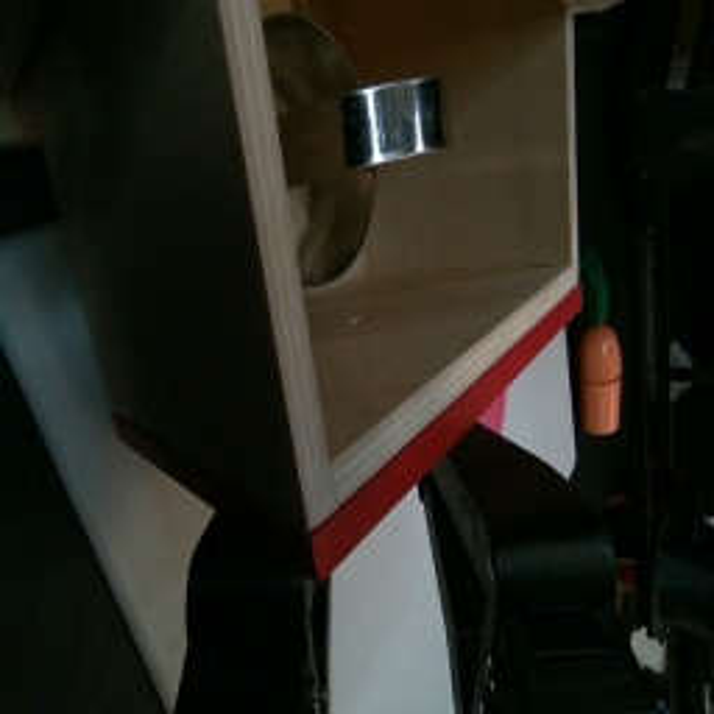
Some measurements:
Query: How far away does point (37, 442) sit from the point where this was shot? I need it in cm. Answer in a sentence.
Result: It's about 11.9 cm away.
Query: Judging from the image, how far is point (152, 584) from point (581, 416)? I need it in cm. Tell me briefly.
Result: About 29.8 cm, straight-line.
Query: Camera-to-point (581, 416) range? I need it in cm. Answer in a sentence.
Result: I'd say 32.3 cm.
